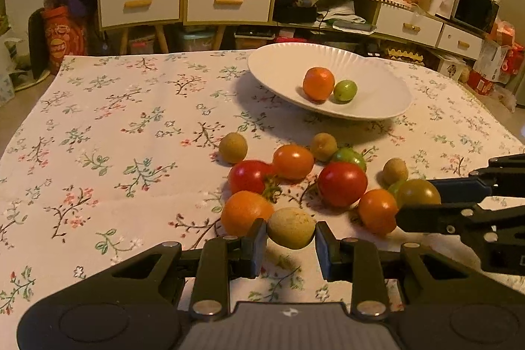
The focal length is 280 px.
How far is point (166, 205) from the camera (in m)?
0.20
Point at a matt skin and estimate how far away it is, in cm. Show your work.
Location: (292, 228)
Endpoints: (287, 248), (294, 207)
Apparent size = √((294 - 287)² + (248 - 207)²) = 42 px
Real size ≈ 2.3 cm
Depth = focal length · real size / apparent size = 280 · 2.3 / 42 = 15.3 cm
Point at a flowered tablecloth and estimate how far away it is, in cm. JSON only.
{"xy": [112, 139], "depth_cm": 23.9}
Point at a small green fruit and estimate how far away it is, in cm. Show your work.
Location: (345, 90)
Endpoints: (333, 89), (356, 94)
Apparent size = √((356 - 333)² + (94 - 89)²) = 24 px
Real size ≈ 3.0 cm
Depth = focal length · real size / apparent size = 280 · 3.0 / 24 = 35.0 cm
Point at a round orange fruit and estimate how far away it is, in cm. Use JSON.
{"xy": [318, 84], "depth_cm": 31.9}
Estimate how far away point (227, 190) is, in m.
0.22
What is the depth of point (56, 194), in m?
0.18
